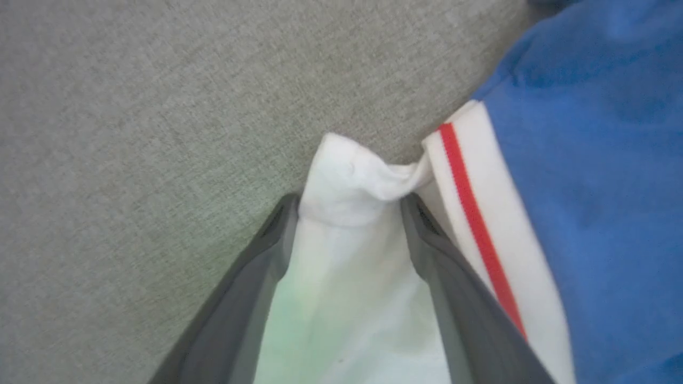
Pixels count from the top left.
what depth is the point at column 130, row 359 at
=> about 0.104 m
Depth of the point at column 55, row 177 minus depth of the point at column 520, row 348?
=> about 0.044 m
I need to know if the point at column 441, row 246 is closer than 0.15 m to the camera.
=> yep
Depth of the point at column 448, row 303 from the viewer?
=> about 0.065 m
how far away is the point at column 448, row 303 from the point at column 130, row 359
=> about 0.131 m
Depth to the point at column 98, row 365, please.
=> about 0.104 m
